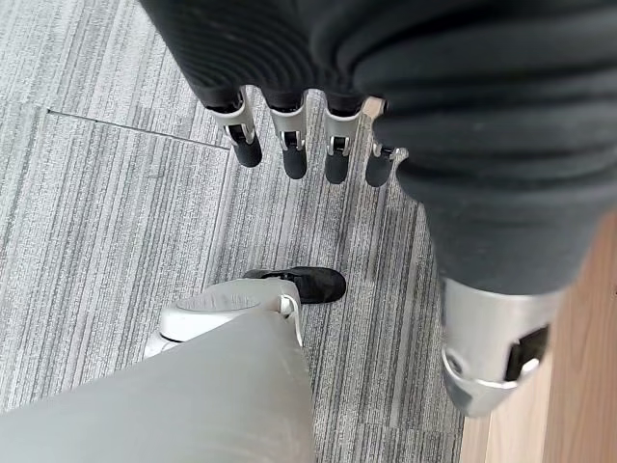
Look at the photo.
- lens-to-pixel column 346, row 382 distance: 542 mm
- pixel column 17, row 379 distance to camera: 483 mm
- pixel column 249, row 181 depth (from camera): 547 mm
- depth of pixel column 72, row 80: 525 mm
